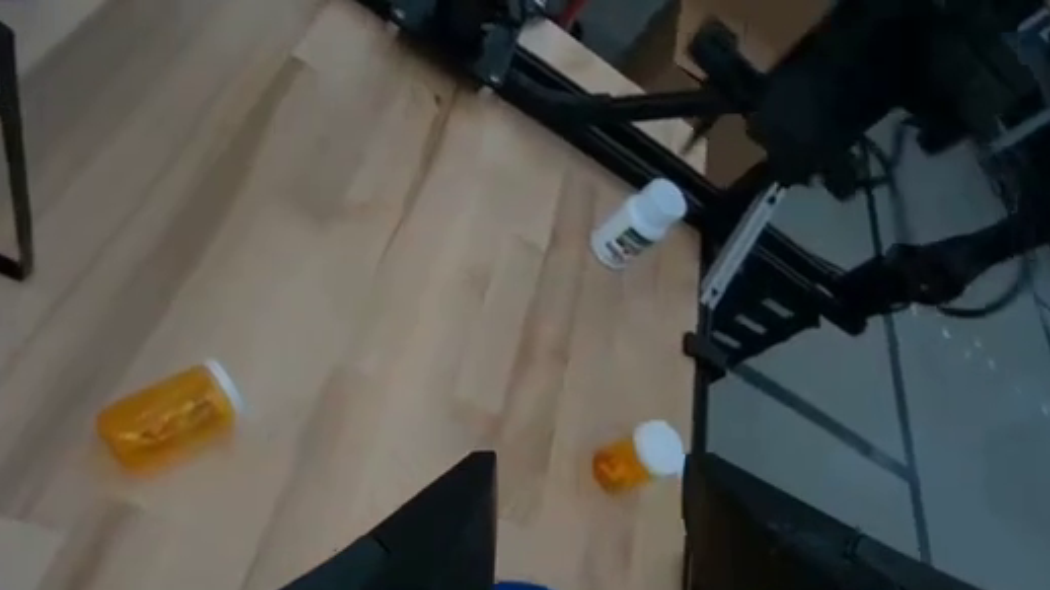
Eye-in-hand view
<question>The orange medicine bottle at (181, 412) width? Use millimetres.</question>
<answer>It's about 43 millimetres across.</answer>
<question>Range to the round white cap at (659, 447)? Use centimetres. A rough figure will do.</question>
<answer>Estimated at 52 centimetres.</answer>
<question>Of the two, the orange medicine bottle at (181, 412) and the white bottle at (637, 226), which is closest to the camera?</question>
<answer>the orange medicine bottle</answer>
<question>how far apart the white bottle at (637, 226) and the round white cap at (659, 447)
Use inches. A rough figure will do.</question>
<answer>My estimate is 9 inches.</answer>
